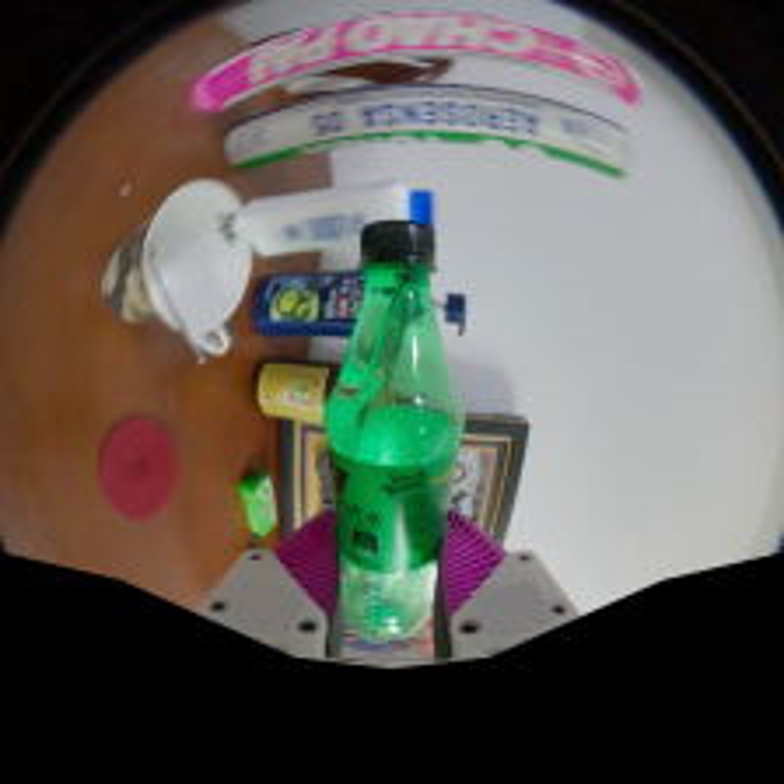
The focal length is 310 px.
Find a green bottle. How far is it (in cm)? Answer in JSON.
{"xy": [393, 418], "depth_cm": 9.8}
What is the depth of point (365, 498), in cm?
10.3
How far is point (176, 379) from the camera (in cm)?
22.7
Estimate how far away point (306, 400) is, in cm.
32.8
